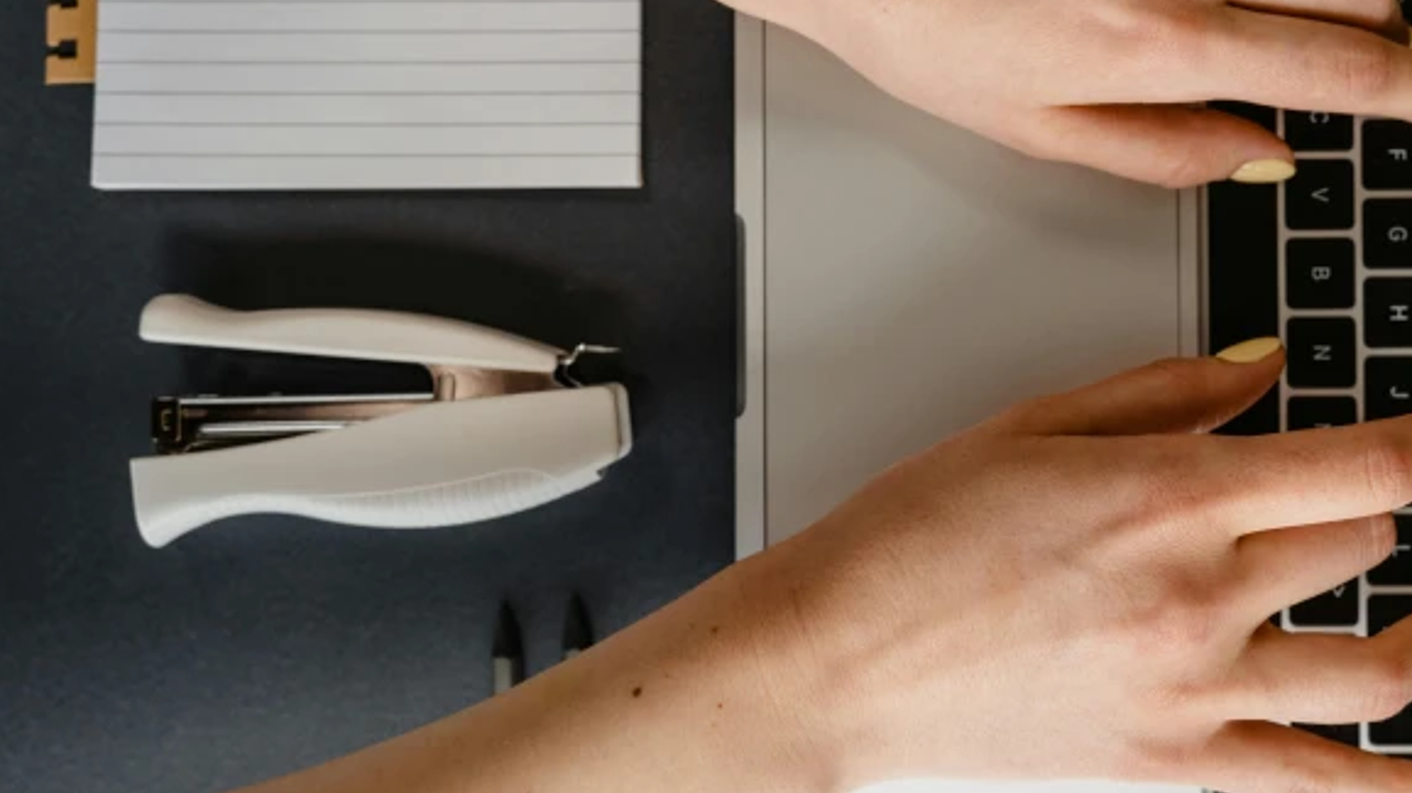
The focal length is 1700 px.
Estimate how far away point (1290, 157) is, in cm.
38.9
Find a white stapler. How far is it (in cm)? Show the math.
Position in the image: (375, 441)
Edge pixels: (155, 431), (625, 422)
Span in pixels = √((625 - 155)² + (431 - 422)²) = 470 px
Real span ≈ 11.3 cm
Distance from the camera = focal length × real span / span in pixels = 1700 × 11.3 / 470 = 40.9 cm
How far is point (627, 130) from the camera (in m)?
0.423
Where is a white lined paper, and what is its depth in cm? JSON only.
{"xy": [348, 35], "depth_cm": 42.0}
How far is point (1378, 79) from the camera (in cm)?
36.8
